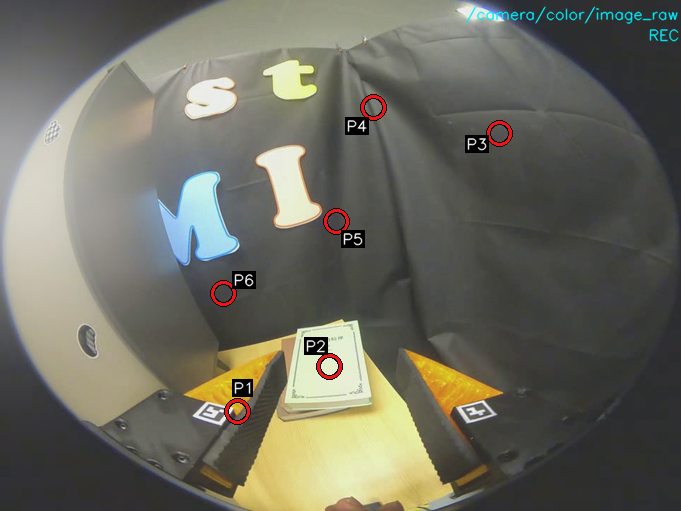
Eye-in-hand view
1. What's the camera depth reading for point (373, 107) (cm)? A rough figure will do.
66 cm
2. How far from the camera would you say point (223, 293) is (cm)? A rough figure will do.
67 cm
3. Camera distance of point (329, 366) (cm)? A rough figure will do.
43 cm
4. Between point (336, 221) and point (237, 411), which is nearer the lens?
point (237, 411)
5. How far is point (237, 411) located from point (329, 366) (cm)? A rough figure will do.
40 cm
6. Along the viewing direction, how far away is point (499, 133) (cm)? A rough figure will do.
39 cm
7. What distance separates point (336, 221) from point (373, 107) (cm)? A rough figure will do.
51 cm
